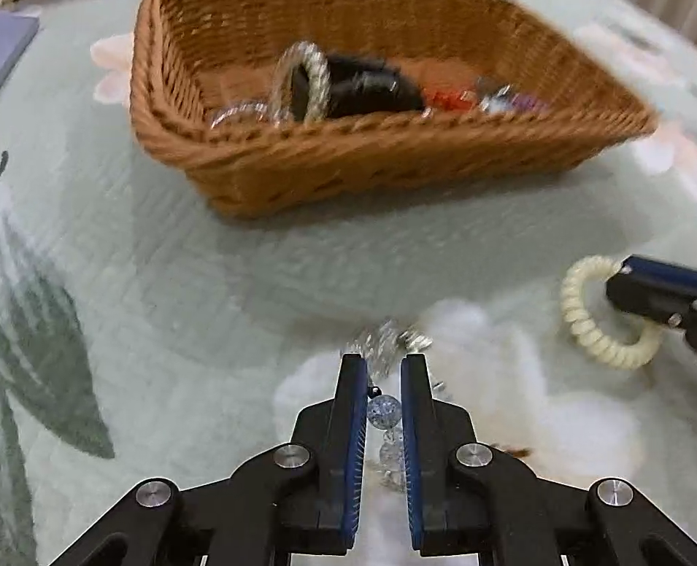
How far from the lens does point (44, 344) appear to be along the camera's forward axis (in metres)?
0.15

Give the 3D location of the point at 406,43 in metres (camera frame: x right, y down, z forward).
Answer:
(0.042, -0.180, 0.303)

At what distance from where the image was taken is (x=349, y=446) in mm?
82

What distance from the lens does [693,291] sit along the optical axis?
0.498 ft

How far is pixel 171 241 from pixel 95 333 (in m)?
0.05

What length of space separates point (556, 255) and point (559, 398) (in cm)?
8.3

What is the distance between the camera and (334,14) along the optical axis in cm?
27.1

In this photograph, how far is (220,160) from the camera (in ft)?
0.45

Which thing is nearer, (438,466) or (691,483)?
(438,466)

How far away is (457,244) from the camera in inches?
8.26

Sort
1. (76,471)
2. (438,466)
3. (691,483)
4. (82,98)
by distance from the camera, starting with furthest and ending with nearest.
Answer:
(82,98), (691,483), (76,471), (438,466)

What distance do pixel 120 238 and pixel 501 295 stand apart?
0.17 meters

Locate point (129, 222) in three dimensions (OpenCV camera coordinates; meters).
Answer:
(-0.101, -0.026, 0.189)

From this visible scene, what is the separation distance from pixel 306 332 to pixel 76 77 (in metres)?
0.26

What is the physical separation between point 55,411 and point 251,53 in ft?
0.79

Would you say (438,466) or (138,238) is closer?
(438,466)

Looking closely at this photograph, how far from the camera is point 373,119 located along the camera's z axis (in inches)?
6.07

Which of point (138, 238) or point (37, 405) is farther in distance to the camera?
point (138, 238)

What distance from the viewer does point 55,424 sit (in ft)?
0.43

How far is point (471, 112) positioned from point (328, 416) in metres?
0.14

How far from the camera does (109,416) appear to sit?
0.14 m

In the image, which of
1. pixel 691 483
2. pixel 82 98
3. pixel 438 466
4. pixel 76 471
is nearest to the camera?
pixel 438 466

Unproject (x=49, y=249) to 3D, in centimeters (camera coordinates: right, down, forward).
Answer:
(-13.7, -1.3, 17.2)
